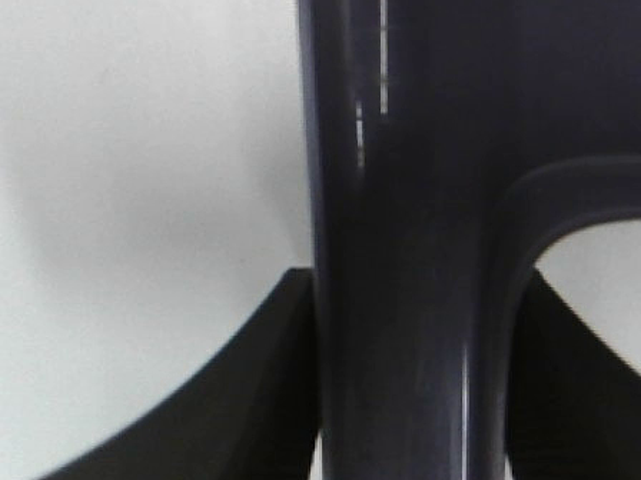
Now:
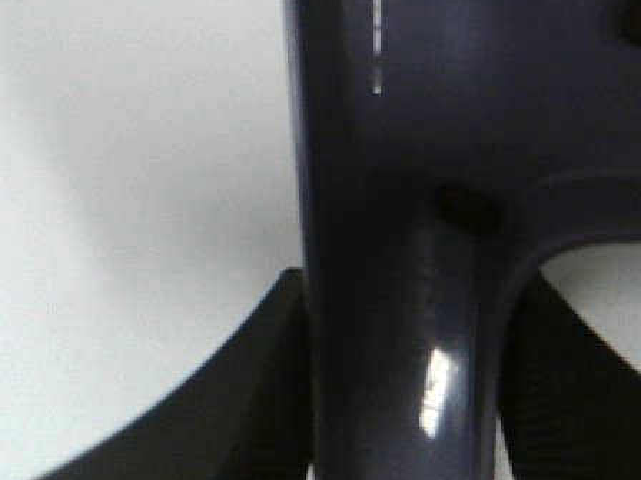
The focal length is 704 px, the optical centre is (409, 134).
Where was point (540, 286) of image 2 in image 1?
on the gripper
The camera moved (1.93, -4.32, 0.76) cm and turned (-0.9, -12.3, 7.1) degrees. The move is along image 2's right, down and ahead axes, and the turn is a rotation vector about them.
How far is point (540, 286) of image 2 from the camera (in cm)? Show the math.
Match in image 1: it moves with the camera, so can't triangulate
Depth by eye ≈ 10.8 cm
